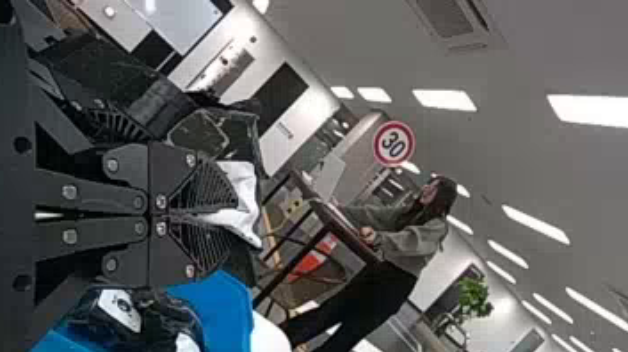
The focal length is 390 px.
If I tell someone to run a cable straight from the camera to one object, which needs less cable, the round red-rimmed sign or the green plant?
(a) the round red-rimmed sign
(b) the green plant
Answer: (a)
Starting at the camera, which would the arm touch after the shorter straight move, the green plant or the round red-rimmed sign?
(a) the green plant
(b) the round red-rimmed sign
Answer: (b)
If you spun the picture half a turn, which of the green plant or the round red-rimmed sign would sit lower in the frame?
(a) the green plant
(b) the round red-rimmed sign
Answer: (b)
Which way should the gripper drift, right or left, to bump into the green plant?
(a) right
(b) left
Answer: (a)
